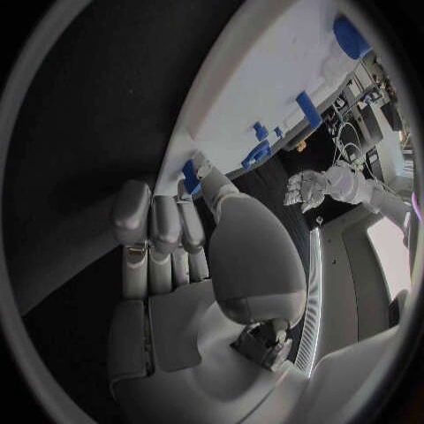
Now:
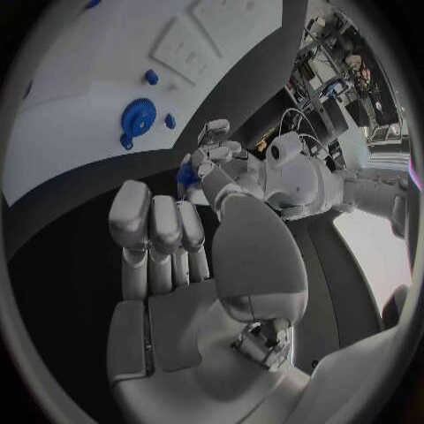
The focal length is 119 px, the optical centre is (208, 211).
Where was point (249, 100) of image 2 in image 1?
[303, 124]
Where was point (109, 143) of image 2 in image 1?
[230, 168]
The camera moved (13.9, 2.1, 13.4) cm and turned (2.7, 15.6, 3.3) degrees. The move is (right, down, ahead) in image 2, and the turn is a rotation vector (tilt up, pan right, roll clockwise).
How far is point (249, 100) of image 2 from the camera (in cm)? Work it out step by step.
Same point in image 1: (303, 124)
Lens distortion: too large to triangulate
Estimated depth: about 36.7 cm
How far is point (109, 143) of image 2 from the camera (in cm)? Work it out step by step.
Same point in image 1: (230, 168)
Lens distortion: too large to triangulate
Estimated depth: about 14.8 cm
